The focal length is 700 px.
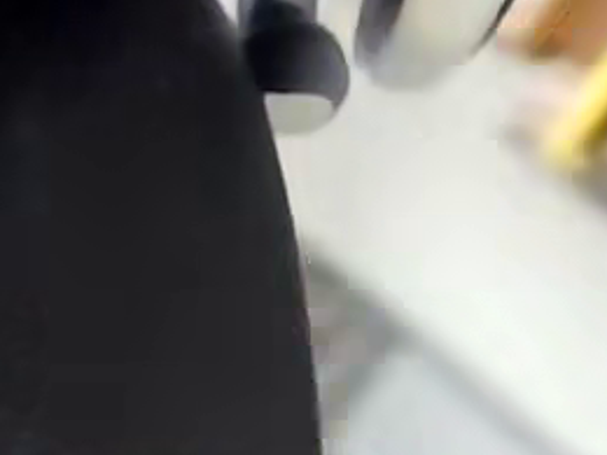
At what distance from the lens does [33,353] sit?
6.0 centimetres

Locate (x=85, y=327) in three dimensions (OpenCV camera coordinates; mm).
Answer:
(-20, 9, 63)

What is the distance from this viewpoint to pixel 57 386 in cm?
6.0

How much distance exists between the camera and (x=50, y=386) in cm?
6.0

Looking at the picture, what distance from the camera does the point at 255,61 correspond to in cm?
12.2

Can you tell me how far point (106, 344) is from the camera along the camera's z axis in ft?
0.21

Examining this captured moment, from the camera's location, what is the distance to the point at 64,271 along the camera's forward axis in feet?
0.21

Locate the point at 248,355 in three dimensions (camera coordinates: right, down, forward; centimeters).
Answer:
(-0.6, 1.3, 7.4)

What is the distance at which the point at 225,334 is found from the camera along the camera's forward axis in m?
0.07

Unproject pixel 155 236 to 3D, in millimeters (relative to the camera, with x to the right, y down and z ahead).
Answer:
(-15, 1, 71)

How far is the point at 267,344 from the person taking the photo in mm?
76

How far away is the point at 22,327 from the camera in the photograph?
2.36 inches

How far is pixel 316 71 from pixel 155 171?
5.4cm
